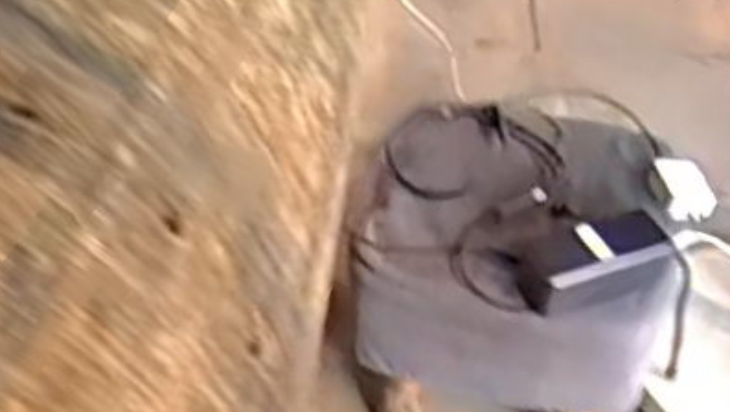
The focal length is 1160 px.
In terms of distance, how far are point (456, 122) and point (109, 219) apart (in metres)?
0.690

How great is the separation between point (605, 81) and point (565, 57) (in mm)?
70

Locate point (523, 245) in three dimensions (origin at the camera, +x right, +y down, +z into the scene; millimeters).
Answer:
(141, 35, 1032)

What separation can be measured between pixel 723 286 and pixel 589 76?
46.2 centimetres

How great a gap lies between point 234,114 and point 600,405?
52.0 centimetres

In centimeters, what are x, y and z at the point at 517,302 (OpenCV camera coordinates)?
(13.3, 8.3, 100.6)

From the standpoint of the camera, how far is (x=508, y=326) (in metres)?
0.994

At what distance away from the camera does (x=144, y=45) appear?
61.3 centimetres

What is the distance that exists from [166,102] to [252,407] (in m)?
0.164

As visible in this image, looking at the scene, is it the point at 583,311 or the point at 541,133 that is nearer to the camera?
the point at 583,311

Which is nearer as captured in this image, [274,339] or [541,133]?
[274,339]

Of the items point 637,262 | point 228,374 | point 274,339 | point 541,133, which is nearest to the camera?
point 228,374

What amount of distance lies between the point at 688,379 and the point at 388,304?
1.153 ft

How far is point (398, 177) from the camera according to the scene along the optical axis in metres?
1.134

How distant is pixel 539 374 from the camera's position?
3.295 feet

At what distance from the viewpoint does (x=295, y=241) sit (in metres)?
0.698

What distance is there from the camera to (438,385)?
1.084 meters

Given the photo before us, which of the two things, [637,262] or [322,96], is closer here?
[322,96]

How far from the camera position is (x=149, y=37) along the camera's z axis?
0.620m

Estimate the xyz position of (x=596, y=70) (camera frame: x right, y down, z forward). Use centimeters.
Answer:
(32.6, -19.0, 161.7)

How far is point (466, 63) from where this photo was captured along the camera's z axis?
63.30 inches

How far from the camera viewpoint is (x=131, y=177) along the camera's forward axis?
552 millimetres

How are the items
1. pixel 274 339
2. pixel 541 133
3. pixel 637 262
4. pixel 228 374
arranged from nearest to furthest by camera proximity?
pixel 228 374 → pixel 274 339 → pixel 637 262 → pixel 541 133
